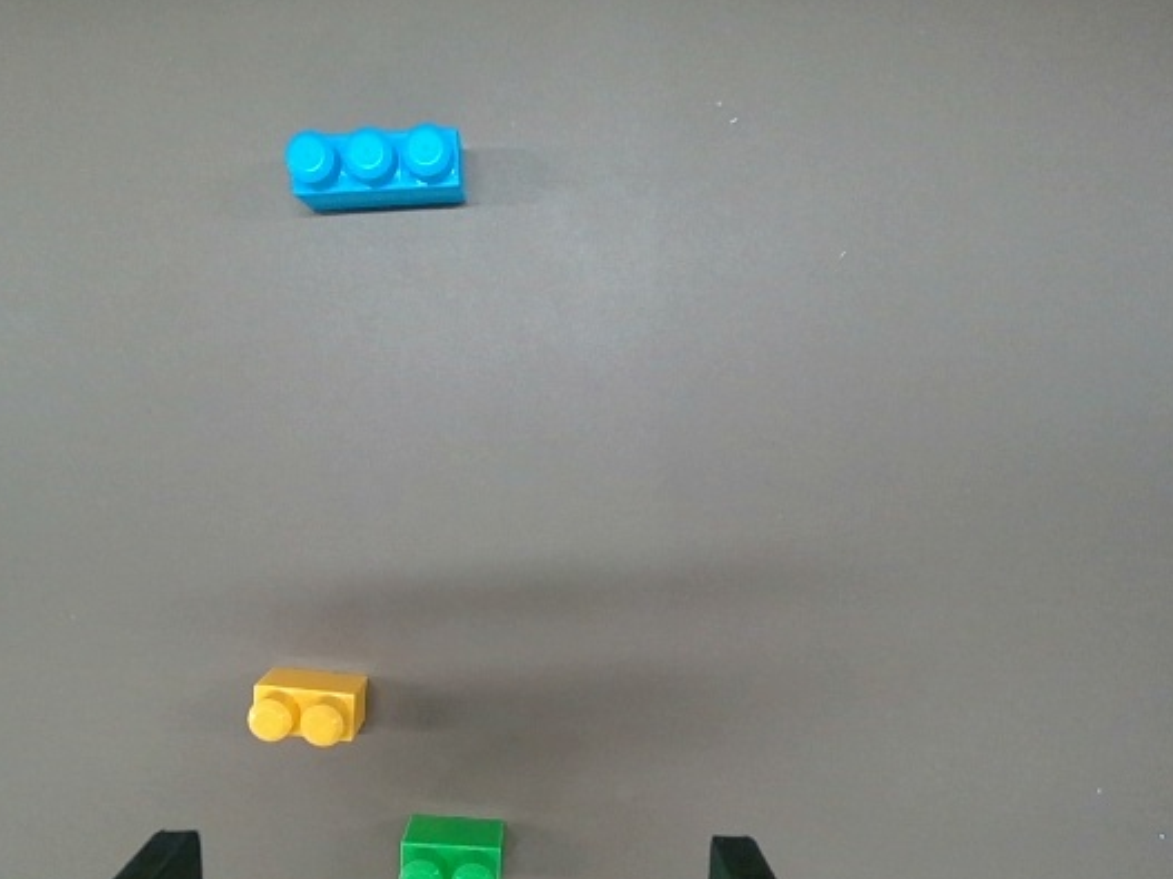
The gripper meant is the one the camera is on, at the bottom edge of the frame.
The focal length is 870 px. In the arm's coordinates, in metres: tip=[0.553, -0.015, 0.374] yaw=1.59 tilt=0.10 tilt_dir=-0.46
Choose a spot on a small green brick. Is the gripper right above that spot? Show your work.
Small green brick: pixel (446, 853)
Going straight down, the gripper lands at: (525, 525)
Gap right in the picture ≈ -0.052 m
Gap up in the picture ≈ -0.198 m
Picture right, in the arm's axes = (cos(yaw), sin(yaw)) = (cos(1.59), sin(1.59)) = (-0.019, 1.000)
Picture up, in the arm's axes = (-sin(yaw), cos(yaw)) = (-1.000, -0.019)
Move = gap right × picture right + gap up × picture up = -0.052 × (-0.019, 1.000) + (-0.198) × (-1.000, -0.019) = (0.199, -0.048) m
Goal = tip + move = (0.553, -0.015) + (0.199, -0.048) = (0.752, -0.063) m
Distance to move = √(0.199² + (-0.048)²) = 0.205 m
Lined up (within 0.02 m)? 0.205 ≥ 0.02, so no
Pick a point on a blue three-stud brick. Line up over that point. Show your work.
Blue three-stud brick: pixel (366, 170)
Going straight down, the gripper lands at: (525, 525)
Gap right in the picture ≈ -0.080 m
Gap up in the picture ≈ 0.202 m
Picture right, in the arm's axes = (cos(yaw), sin(yaw)) = (cos(1.59), sin(1.59)) = (-0.019, 1.000)
Picture up, in the arm's axes = (-sin(yaw), cos(yaw)) = (-1.000, -0.019)
Move = gap right × picture right + gap up × picture up = -0.080 × (-0.019, 1.000) + 0.202 × (-1.000, -0.019) = (-0.200, -0.084) m
Goal = tip + move = (0.553, -0.015) + (-0.200, -0.084) = (0.353, -0.099) m
Distance to move = √((-0.200)² + (-0.084)²) = 0.217 m
Lined up before the move (within 0.02 m)? 0.217 ≥ 0.02, so no
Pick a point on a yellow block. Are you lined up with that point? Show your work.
Yellow block: pixel (312, 704)
Going straight down, the gripper lands at: (525, 525)
Gap right in the picture ≈ -0.128 m
Gap up in the picture ≈ -0.100 m
Picture right, in the arm's axes = (cos(yaw), sin(yaw)) = (cos(1.59), sin(1.59)) = (-0.019, 1.000)
Picture up, in the arm's axes = (-sin(yaw), cos(yaw)) = (-1.000, -0.019)
Move = gap right × picture right + gap up × picture up = -0.128 × (-0.019, 1.000) + (-0.100) × (-1.000, -0.019) = (0.102, -0.126) m
Goal = tip + move = (0.553, -0.015) + (0.102, -0.126) = (0.655, -0.141) m
Distance to move = √(0.102² + (-0.126)²) = 0.162 m
Lined up (within 0.02 m)? 0.162 ≥ 0.02, so no
